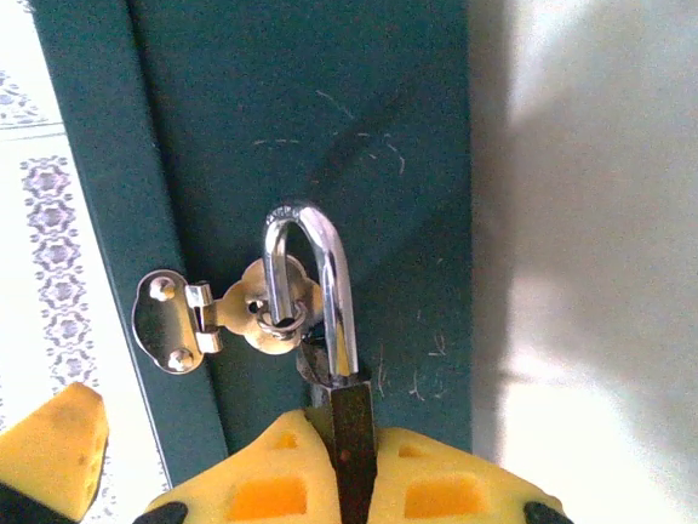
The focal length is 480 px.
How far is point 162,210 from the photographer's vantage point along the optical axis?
0.094m

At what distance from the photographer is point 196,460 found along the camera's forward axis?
0.108m

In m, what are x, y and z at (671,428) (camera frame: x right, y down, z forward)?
(0.052, 0.027, 0.076)

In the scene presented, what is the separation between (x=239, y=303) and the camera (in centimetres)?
10.1

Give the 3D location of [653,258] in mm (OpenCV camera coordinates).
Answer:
(47, 0, 74)

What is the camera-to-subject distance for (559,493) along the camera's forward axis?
0.109 metres

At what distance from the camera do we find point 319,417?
0.087m

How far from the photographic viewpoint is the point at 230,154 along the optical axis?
0.319ft

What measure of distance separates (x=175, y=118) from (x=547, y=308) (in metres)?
0.086

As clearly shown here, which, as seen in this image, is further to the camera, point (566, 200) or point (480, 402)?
point (480, 402)

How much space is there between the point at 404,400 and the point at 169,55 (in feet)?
0.317

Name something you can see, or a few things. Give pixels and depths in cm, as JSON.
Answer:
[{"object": "padlock", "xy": [333, 302], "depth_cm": 8.5}]

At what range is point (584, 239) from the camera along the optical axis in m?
0.088

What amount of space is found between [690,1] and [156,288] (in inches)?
3.83

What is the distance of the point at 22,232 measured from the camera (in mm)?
731

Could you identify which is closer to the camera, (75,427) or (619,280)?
(619,280)

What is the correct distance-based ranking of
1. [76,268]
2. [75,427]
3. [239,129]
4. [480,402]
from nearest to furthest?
[239,129]
[480,402]
[75,427]
[76,268]

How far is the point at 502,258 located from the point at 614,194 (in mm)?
39
